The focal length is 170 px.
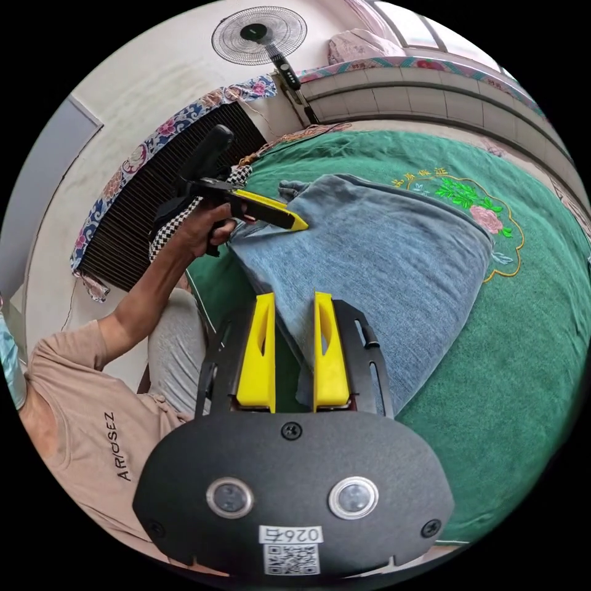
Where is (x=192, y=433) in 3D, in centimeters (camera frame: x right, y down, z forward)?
(-3.5, 4.4, 4.1)

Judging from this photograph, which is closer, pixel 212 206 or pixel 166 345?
pixel 212 206

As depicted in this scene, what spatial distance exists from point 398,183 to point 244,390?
0.449m

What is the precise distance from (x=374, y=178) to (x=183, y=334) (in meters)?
0.578

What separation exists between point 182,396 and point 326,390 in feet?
1.329

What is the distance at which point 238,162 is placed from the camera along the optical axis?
0.924m

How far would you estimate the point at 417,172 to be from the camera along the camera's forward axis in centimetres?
28.4

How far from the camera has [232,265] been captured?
401 millimetres

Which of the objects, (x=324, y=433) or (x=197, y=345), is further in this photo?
(x=197, y=345)

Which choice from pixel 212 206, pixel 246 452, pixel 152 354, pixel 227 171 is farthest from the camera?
pixel 227 171

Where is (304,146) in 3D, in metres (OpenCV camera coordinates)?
(0.026, -0.667, 0.578)

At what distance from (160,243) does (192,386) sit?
572mm

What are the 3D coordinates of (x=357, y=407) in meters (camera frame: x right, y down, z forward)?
(0.022, 0.041, 0.057)

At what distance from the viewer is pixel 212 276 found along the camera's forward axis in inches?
16.84

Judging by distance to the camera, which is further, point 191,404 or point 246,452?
point 191,404

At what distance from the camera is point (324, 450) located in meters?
0.040

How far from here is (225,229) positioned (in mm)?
235

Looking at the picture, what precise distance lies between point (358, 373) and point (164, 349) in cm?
41.0

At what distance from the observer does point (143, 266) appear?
2.863ft

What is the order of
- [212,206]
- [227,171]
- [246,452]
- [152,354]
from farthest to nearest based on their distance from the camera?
1. [227,171]
2. [152,354]
3. [212,206]
4. [246,452]

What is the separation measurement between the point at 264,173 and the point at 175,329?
71.7 centimetres

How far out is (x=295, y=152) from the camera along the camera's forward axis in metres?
0.600

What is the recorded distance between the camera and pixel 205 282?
1.426ft
